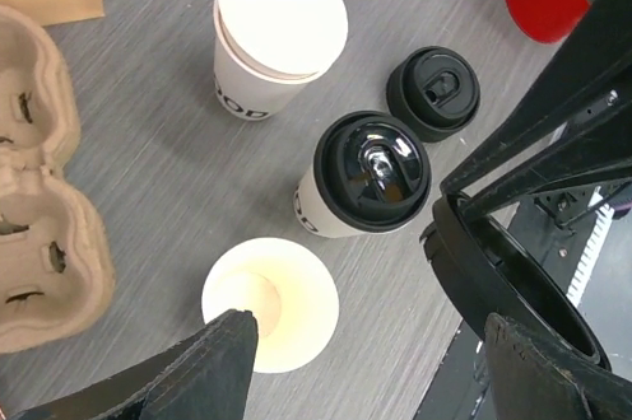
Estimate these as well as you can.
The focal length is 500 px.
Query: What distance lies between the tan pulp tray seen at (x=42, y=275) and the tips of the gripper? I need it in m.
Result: Around 0.290 meters, I'd say.
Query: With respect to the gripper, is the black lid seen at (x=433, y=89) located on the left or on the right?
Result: My answer: right.
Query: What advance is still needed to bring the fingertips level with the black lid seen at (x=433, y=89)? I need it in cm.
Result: 35.0 centimeters from the fingertips.
